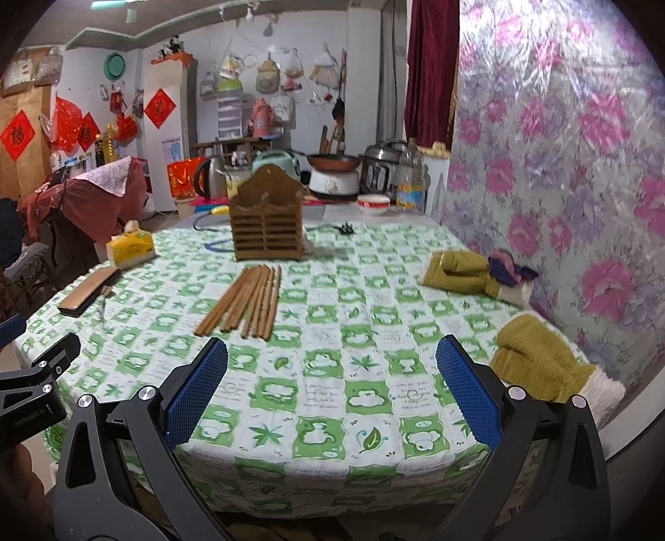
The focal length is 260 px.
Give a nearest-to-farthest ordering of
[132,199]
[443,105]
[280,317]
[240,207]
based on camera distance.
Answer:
[280,317] → [240,207] → [443,105] → [132,199]

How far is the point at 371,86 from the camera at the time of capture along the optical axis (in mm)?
1979

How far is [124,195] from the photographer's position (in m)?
1.429

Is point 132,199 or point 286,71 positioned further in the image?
point 286,71

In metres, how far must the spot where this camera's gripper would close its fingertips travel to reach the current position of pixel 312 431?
0.127

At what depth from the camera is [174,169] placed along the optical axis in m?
1.850

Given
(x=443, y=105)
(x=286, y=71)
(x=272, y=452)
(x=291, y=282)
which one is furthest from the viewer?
(x=286, y=71)

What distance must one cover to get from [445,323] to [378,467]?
8.99 inches

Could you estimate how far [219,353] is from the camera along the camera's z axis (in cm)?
10.0

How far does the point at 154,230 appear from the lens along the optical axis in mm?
2031

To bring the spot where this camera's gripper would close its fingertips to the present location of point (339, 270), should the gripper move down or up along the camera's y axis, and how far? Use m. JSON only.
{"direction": "up", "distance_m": 0.029}

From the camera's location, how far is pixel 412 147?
873 mm

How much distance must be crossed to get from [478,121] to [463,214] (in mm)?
311

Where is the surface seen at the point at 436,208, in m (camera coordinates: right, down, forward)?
(0.446, -0.250, 1.025)

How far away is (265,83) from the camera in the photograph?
203.9 cm

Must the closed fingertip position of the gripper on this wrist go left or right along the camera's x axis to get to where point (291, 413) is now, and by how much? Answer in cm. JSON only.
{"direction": "left", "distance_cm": 4.0}

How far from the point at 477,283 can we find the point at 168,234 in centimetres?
87.6

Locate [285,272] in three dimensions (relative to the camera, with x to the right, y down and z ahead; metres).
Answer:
(-0.090, 0.012, 0.481)

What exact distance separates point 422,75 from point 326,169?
2.304 feet

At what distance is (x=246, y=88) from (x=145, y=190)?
1.431 m

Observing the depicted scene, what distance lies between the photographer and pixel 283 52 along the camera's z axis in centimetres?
189.7

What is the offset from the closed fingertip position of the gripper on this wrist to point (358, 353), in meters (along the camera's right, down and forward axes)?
(0.028, 0.066, 0.158)

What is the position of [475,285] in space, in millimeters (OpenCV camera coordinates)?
(246, 33, 394)

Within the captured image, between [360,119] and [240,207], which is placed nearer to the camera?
[240,207]

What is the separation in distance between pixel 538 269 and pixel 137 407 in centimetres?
62.3

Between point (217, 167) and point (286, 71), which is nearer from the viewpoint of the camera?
point (217, 167)

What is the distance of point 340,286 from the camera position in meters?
0.430
